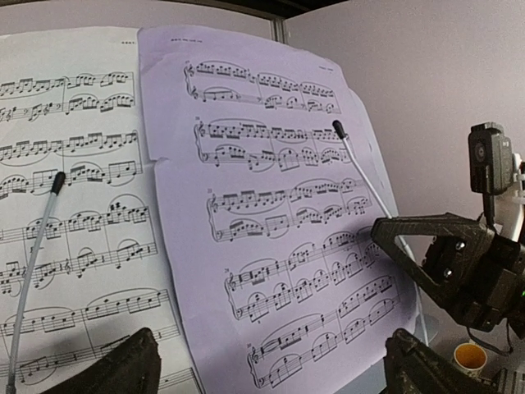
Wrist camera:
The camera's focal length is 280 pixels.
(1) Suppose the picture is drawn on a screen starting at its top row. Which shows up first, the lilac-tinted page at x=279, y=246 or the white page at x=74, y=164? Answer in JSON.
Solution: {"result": "the white page"}
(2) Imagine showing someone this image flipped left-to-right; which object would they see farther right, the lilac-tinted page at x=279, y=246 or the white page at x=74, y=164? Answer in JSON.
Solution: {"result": "the white page"}
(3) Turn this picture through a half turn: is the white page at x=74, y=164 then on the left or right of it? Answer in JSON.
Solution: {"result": "right"}
